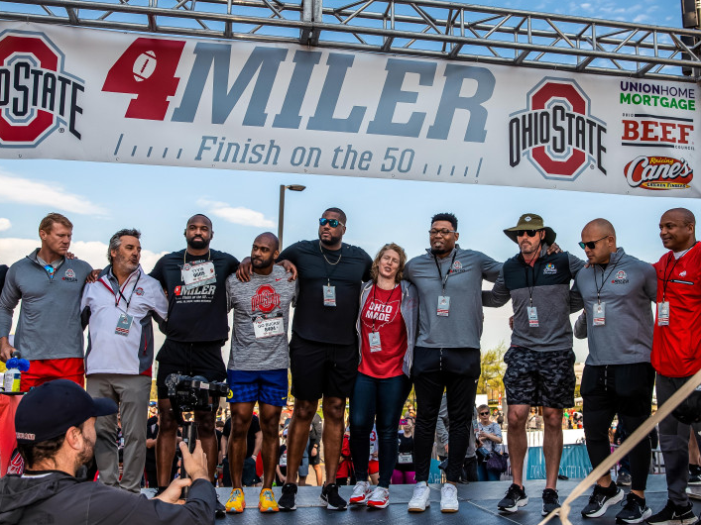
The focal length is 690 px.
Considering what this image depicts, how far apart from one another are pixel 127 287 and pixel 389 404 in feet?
6.63

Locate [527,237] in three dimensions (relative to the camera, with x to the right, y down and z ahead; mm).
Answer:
(1264, -180, 4853)

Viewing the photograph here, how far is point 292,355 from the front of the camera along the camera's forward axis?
4886 mm

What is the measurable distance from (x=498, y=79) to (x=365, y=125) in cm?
126

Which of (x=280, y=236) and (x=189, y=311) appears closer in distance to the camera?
(x=189, y=311)

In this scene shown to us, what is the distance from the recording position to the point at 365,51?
5.71 metres

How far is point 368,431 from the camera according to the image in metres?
4.85

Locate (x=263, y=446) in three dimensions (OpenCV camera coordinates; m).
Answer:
(-0.61, 1.30, 4.90)

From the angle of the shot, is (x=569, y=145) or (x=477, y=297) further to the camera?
(x=569, y=145)

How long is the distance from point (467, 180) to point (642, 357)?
2104 millimetres

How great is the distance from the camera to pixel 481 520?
14.1ft

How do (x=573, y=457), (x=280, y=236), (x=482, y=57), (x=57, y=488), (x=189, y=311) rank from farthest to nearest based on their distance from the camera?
(x=280, y=236)
(x=573, y=457)
(x=482, y=57)
(x=189, y=311)
(x=57, y=488)

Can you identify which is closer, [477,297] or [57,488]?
[57,488]

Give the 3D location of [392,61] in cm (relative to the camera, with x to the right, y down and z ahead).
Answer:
(35, -168, 577)

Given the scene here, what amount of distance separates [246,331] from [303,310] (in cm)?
43

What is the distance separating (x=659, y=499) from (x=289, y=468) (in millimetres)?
2808

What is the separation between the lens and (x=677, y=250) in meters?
4.38

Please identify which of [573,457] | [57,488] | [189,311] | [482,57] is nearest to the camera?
[57,488]

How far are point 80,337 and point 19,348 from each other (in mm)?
404

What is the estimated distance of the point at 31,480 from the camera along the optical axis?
2097 millimetres

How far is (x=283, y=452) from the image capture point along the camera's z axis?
400 inches

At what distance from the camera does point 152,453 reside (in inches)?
322

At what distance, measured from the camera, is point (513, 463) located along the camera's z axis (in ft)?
15.5
